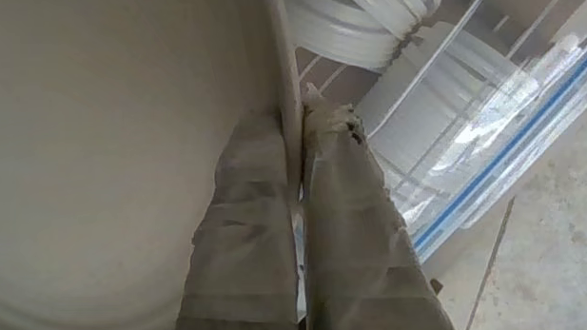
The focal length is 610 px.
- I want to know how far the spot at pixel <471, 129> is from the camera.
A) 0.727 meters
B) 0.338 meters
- B)
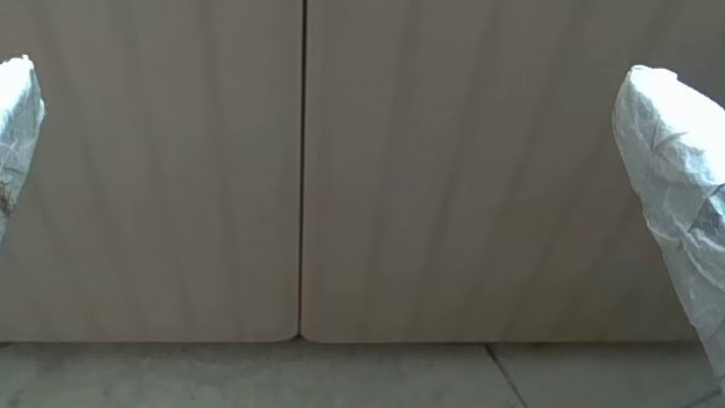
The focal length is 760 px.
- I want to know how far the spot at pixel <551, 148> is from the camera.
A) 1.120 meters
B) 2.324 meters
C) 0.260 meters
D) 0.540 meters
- D)
